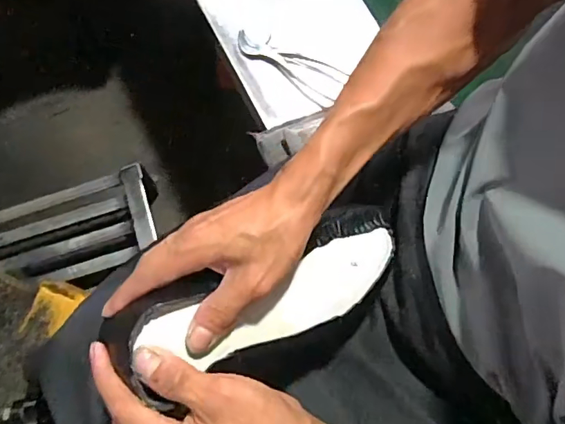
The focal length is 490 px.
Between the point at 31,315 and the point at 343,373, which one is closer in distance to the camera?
the point at 343,373

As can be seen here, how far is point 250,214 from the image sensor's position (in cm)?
35.5

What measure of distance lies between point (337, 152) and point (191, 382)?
185mm

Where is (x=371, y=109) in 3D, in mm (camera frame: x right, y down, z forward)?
(64, -77, 362)

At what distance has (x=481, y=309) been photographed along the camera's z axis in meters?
0.395

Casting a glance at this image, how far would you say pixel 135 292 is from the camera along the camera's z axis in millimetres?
366

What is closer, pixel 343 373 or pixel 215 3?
pixel 343 373

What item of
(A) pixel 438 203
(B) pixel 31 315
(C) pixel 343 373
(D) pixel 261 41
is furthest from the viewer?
(B) pixel 31 315

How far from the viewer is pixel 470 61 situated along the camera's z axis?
37.2 centimetres

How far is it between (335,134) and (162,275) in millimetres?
161

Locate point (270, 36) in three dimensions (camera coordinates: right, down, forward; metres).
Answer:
(-0.018, -0.256, 0.684)

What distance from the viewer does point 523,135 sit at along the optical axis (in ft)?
1.110

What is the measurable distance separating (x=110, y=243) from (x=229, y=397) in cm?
83.4

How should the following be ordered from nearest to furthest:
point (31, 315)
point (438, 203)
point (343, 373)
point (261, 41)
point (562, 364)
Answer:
point (562, 364)
point (438, 203)
point (343, 373)
point (261, 41)
point (31, 315)

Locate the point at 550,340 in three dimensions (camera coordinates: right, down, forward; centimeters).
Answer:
(17.1, 7.9, 34.8)

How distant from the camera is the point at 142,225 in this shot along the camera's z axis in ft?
3.635

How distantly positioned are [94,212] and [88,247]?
0.076m

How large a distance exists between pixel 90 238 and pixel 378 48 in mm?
878

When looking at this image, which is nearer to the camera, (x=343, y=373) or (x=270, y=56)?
(x=343, y=373)

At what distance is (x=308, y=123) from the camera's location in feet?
2.086

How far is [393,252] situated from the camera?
1.582 ft

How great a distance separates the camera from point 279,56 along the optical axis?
68.0 cm

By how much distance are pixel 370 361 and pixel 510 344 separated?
0.471 feet
